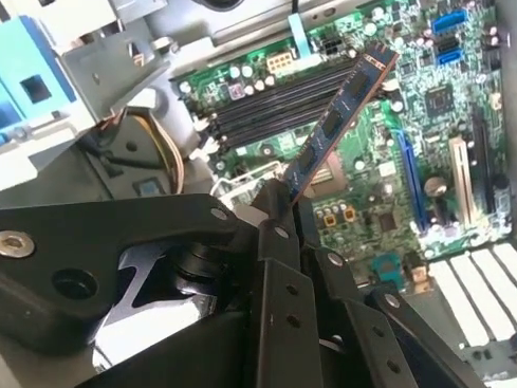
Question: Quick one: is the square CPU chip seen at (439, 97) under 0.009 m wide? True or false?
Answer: False.

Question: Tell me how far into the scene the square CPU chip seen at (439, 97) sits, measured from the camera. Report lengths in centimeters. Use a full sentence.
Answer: From the viewpoint of this photo, the square CPU chip seen at (439, 97) is 33.5 cm away.

